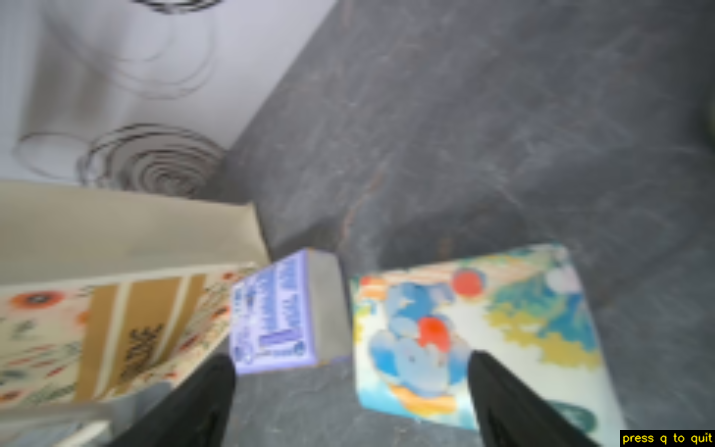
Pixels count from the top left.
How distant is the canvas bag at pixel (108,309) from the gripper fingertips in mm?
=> 288 mm
